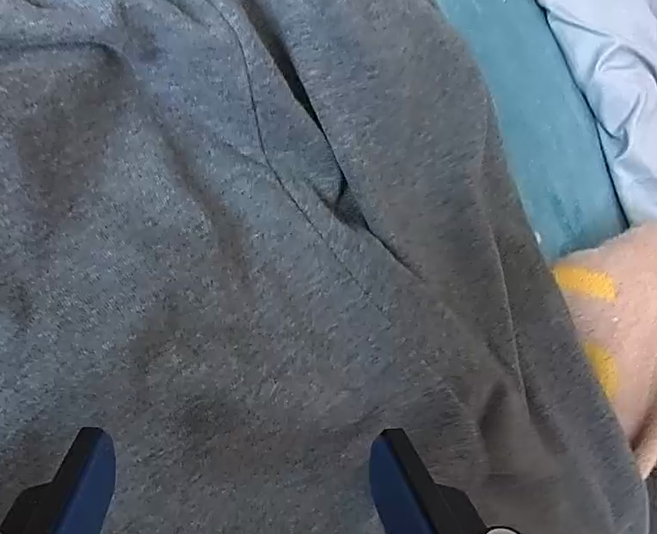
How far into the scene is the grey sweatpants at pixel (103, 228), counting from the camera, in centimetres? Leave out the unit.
13.2
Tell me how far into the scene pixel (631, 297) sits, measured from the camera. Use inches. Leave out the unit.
11.9
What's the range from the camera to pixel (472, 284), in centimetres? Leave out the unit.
19.8
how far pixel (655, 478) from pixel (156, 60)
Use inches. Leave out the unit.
15.2
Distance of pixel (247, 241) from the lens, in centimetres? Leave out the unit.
16.3
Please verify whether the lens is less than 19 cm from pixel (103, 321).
Yes
